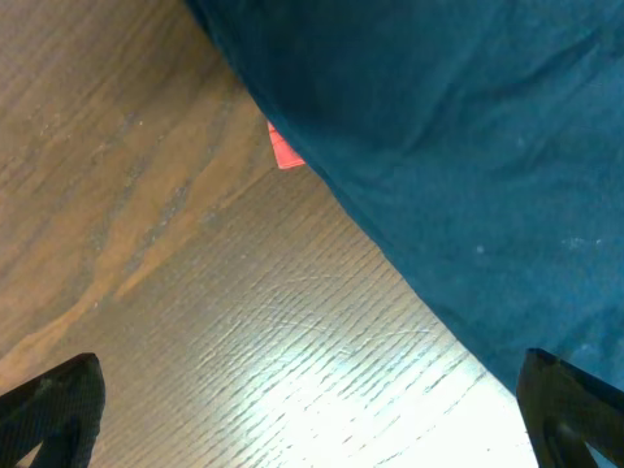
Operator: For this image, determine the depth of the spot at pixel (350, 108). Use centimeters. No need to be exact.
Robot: 20 centimeters.
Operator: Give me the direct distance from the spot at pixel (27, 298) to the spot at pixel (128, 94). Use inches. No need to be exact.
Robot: 5 inches.
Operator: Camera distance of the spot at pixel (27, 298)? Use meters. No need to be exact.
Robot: 0.22 meters.
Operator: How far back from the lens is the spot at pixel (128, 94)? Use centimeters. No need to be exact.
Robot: 21 centimeters.
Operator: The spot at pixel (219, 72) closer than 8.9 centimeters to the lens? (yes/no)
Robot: No.
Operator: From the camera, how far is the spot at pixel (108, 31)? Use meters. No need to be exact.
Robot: 0.21 meters.
